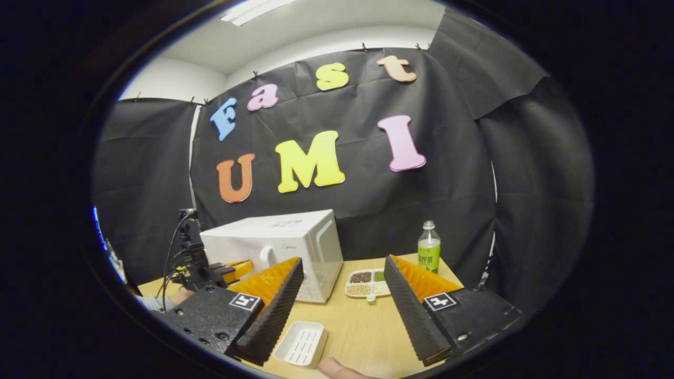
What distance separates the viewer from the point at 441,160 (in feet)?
2.157

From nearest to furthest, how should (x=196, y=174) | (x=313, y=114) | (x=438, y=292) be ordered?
(x=438, y=292), (x=313, y=114), (x=196, y=174)

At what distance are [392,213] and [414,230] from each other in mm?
140

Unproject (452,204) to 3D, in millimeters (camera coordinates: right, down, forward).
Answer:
(519, 60, 649)

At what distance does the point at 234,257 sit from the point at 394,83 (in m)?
1.117

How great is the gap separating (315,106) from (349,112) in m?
0.199

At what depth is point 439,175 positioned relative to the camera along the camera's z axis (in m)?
0.664

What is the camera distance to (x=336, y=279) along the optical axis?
507mm

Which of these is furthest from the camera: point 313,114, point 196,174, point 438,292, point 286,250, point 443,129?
point 196,174

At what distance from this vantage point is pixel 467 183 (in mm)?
618

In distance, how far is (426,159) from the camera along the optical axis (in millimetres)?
676

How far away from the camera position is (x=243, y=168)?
0.866 metres

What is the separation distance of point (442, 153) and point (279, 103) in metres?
0.932

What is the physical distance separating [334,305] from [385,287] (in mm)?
155

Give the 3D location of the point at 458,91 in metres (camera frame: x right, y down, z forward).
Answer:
(0.665, -0.640, 0.583)

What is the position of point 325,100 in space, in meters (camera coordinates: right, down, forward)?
(-0.077, -0.562, 0.780)

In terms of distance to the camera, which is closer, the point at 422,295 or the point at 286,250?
the point at 422,295

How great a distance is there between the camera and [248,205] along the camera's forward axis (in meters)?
0.877

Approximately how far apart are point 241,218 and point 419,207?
3.218ft

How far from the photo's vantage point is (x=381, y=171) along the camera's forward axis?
72.3 cm

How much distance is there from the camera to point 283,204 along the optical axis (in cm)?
83.3

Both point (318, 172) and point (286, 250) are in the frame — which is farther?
point (318, 172)

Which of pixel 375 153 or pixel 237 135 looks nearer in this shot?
pixel 375 153
